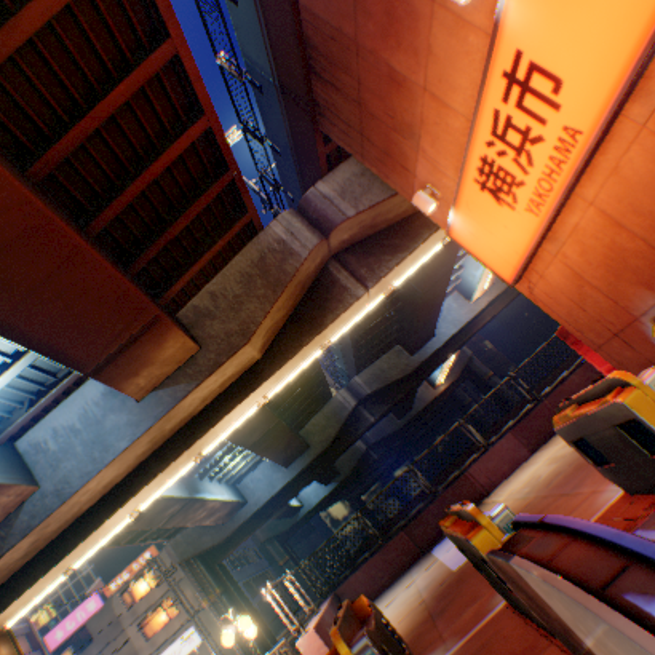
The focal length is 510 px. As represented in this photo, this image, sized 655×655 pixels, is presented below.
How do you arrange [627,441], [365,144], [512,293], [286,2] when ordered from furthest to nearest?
[512,293]
[365,144]
[286,2]
[627,441]

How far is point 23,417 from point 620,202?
12804 millimetres

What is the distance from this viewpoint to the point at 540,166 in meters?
7.26

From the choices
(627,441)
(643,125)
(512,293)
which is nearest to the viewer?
(627,441)

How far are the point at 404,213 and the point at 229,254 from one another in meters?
5.15

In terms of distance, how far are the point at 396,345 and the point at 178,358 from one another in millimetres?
24213

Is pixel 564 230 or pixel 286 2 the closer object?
pixel 564 230

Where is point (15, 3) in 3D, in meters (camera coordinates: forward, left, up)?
(6.46, 4.17, 4.30)

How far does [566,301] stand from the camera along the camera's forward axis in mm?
9427

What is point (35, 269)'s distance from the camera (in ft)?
24.5

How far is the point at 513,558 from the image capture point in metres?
3.24

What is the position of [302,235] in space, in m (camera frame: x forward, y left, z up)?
(13.83, 0.75, 2.45)

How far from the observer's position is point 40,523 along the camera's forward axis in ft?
38.8

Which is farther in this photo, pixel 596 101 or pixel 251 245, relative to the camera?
pixel 251 245

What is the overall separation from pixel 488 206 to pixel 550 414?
10366 mm

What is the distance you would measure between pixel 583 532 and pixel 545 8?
17.1ft

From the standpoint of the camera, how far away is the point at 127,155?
9.44m

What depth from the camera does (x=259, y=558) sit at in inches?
2343

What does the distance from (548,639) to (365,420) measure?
3085 cm

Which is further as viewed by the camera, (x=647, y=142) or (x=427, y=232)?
(x=427, y=232)

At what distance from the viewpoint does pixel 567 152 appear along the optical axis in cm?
672

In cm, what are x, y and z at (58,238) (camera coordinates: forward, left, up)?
(739, 413, 135)

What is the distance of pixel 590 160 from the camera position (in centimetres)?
678
